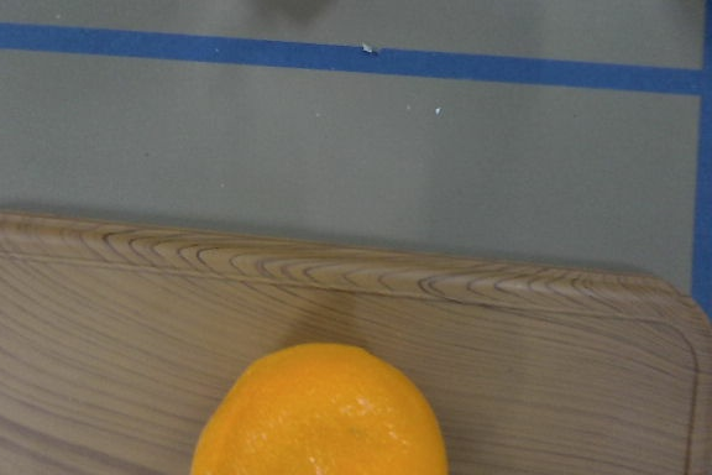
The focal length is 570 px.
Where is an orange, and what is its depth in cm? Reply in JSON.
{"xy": [319, 410], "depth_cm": 16.7}
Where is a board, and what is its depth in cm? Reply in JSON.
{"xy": [69, 328], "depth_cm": 20.5}
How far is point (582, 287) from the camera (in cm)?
21.1
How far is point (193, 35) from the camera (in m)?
0.22
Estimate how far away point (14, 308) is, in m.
0.20
